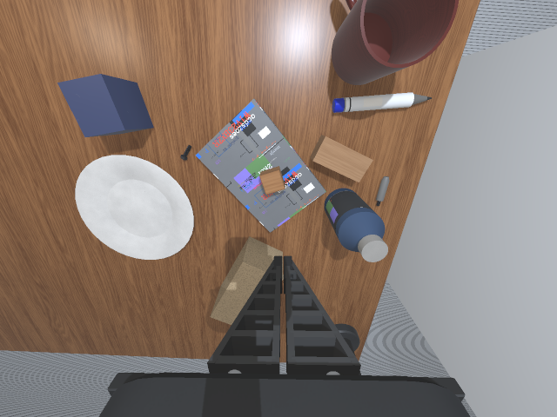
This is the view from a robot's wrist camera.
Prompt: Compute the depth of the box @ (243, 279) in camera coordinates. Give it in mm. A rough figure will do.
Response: 338 mm

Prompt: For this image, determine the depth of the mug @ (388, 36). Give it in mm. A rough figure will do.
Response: 272 mm

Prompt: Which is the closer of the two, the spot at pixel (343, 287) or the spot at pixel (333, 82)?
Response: The spot at pixel (333, 82)

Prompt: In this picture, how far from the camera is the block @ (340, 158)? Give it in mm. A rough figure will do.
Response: 306 mm

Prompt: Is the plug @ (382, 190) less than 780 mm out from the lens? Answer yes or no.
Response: Yes

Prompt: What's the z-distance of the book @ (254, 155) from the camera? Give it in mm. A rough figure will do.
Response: 314 mm

